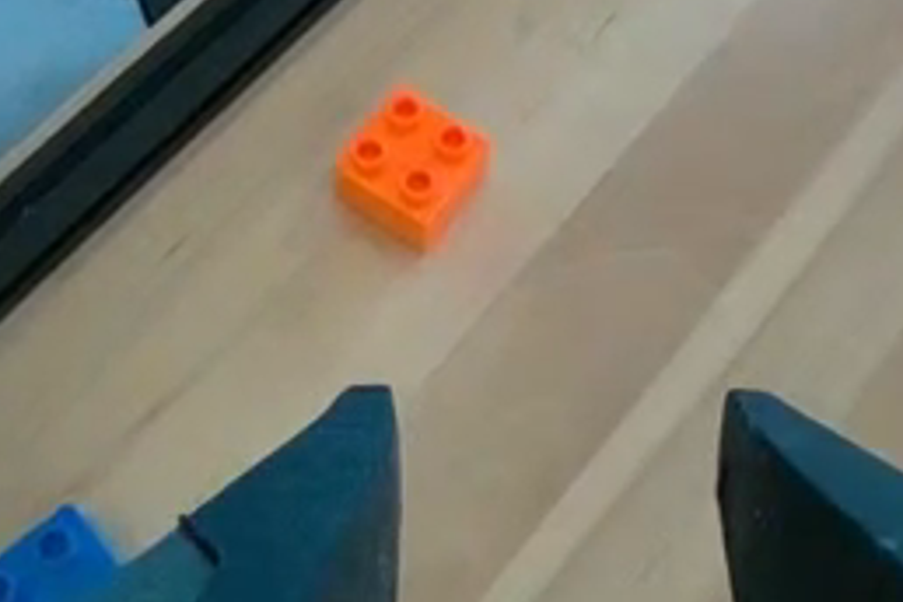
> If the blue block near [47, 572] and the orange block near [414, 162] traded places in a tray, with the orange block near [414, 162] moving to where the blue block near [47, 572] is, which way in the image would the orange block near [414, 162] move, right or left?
left
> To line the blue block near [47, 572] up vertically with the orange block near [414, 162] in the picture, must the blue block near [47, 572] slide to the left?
no
